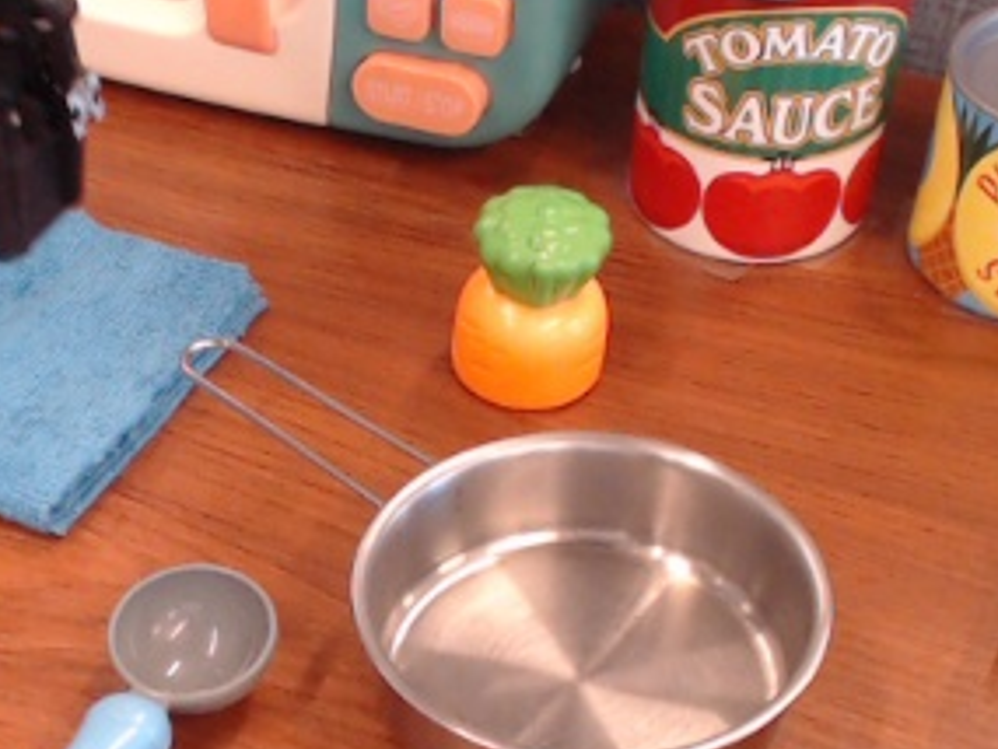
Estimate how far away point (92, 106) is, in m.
0.440
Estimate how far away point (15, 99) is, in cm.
43.4
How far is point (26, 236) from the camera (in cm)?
46.2
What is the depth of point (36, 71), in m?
0.436
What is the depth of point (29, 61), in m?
0.433
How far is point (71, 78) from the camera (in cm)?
43.4
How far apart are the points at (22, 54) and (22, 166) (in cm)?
2.4
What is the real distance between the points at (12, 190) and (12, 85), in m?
0.025
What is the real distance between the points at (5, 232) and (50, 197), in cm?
1.7
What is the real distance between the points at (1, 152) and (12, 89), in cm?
1.4
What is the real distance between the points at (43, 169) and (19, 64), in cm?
3.8
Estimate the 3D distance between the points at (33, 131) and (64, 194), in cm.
3.4
